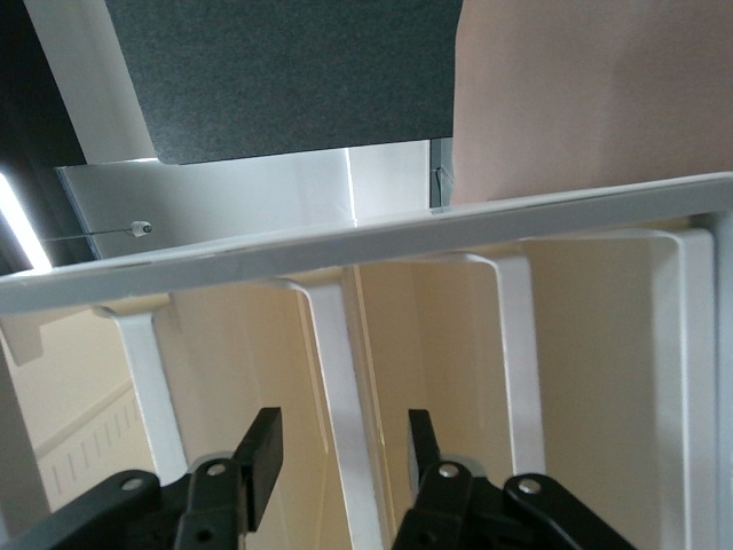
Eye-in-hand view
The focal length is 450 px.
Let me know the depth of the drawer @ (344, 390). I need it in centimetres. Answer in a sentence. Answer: The depth of the drawer @ (344, 390) is 15.8 centimetres.
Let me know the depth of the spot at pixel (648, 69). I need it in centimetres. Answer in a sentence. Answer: The depth of the spot at pixel (648, 69) is 21.2 centimetres.
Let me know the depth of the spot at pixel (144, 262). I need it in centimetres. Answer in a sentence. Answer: The depth of the spot at pixel (144, 262) is 14.5 centimetres.
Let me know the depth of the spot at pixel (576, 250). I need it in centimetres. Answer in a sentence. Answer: The depth of the spot at pixel (576, 250) is 24.8 centimetres.
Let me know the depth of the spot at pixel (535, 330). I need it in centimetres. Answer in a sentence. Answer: The depth of the spot at pixel (535, 330) is 16.1 centimetres.
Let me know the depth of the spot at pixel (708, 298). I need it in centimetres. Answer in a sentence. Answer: The depth of the spot at pixel (708, 298) is 16.1 centimetres.
